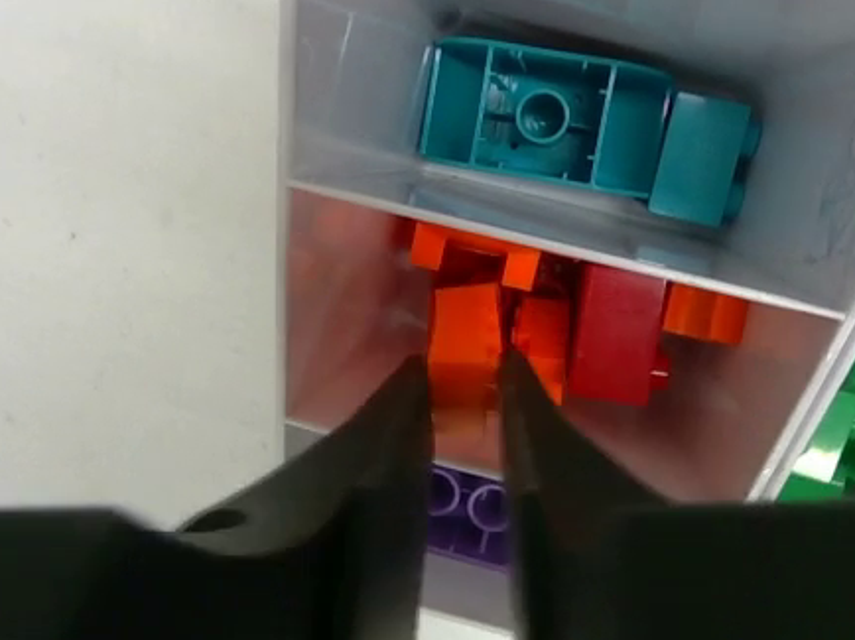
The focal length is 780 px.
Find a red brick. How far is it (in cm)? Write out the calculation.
Location: (619, 333)
Edges: (576, 330), (658, 342)
Size in the image = √((658 − 576)² + (342 − 330)²) = 83 px
True size ≈ 1.9 cm
Depth = focal length × true size / size in the image = 780 × 1.9 / 83 = 17.9 cm
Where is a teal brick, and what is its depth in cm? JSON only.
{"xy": [570, 136], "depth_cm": 19.4}
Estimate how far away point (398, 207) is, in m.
0.127
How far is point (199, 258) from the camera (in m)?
0.248
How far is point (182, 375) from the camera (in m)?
0.255
